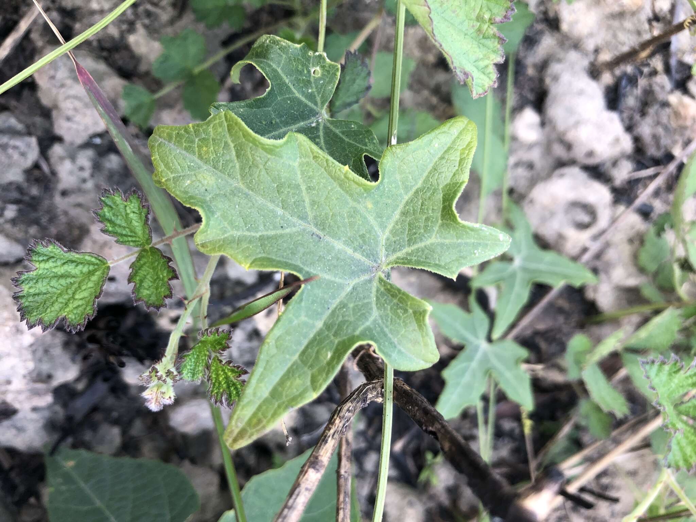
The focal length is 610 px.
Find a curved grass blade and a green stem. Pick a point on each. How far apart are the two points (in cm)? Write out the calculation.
Curved grass blade: pixel (261, 303), depth ~ 16.4 cm
Green stem: pixel (508, 127), depth ~ 25.8 cm
Difference across the image ~ 11.4 cm
Depth difference = 25.8 - 16.4 = 9.4 cm
Total distance = sqrt(difference across the image**2 + depth difference**2) = sqrt(11.4**2 + 9.4**2) = 14.8 cm
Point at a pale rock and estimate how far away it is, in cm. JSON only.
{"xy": [580, 116], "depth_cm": 25.5}
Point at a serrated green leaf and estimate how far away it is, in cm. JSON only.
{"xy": [325, 245], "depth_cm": 15.2}
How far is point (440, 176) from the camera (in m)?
0.154
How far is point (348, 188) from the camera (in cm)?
15.2
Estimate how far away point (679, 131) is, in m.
0.261
